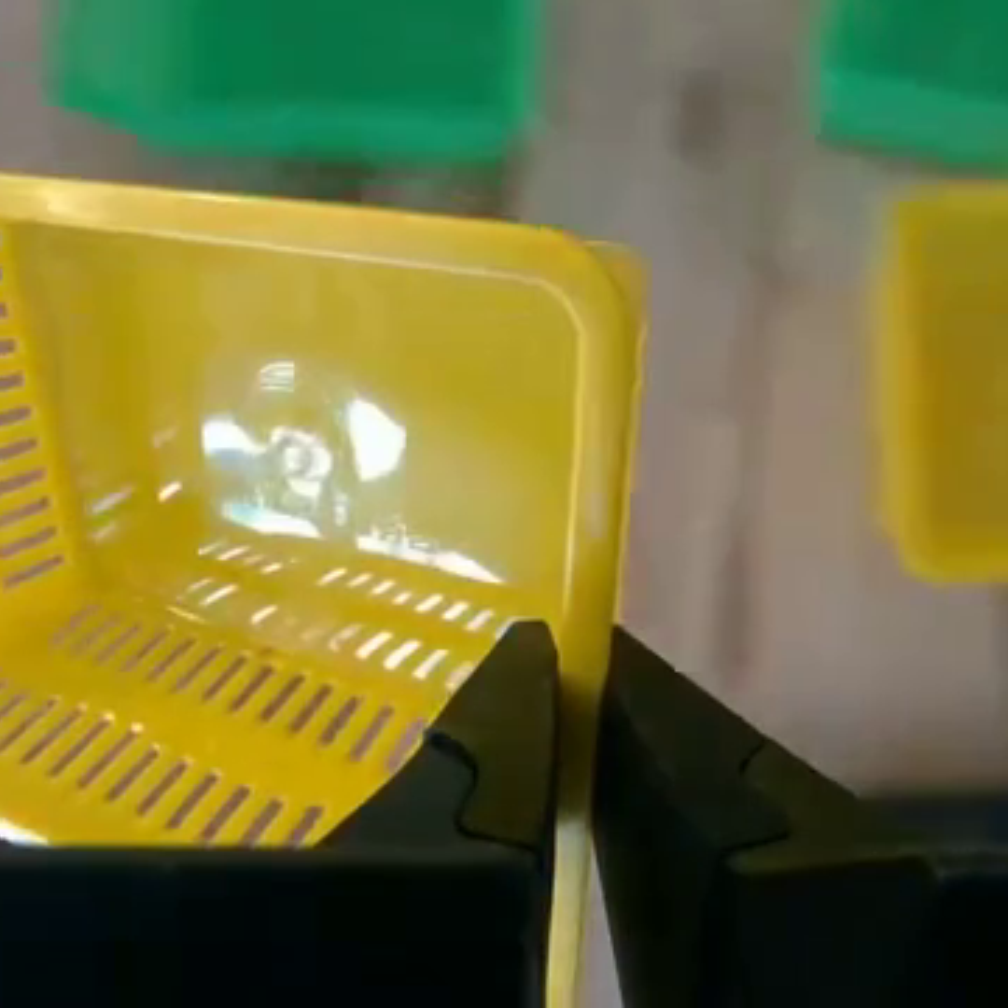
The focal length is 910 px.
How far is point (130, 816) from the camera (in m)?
0.15
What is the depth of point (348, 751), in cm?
16.1
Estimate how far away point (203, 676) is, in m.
0.18
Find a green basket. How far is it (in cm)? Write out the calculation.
Pixel: (287, 79)
Edge pixels: (51, 81), (530, 81)
Size in the image = 530 − 51 = 479 px
Real size ≈ 17.9 cm
Depth = focal length × real size / size in the image = 910 × 17.9 / 479 = 34.0 cm
